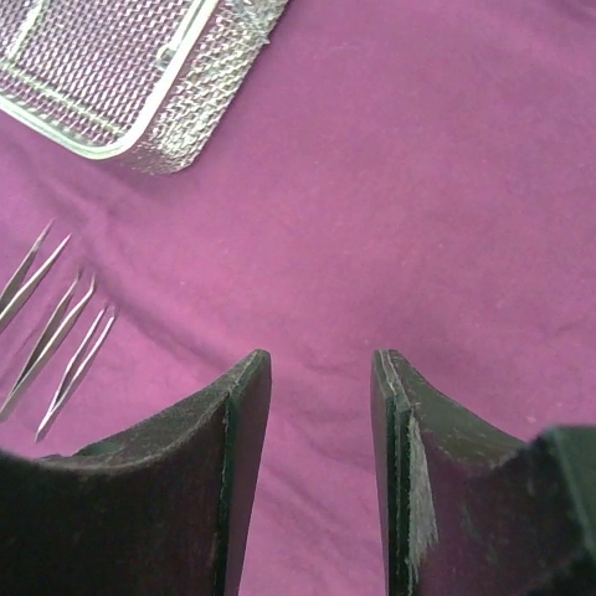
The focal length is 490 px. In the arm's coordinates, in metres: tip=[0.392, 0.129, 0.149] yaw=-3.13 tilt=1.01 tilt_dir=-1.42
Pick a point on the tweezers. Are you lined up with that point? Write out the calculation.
Tweezers: at (78, 365)
Spot straight below the gripper: (372, 358)
Offset right in the image ≈ -0.188 m
Offset up in the image ≈ -0.005 m
Image right, in the arm's axes = (cos(yaw), sin(yaw)) = (cos(-3.13), sin(-3.13)) = (-1.000, -0.012)
Image up, in the arm's axes = (-sin(yaw), cos(yaw)) = (0.012, -1.000)
Move = offset right × image right + offset up × image up = -0.188 × (-1.000, -0.012) + (-0.005) × (0.012, -1.000) = (0.188, 0.007) m
Goal = tip + move = (0.392, 0.129) + (0.188, 0.007) = (0.580, 0.136) m
Distance to move = √(0.188² + 0.007²) = 0.188 m
Lined up (within 0.02 m)? 0.188 ≥ 0.02, so no
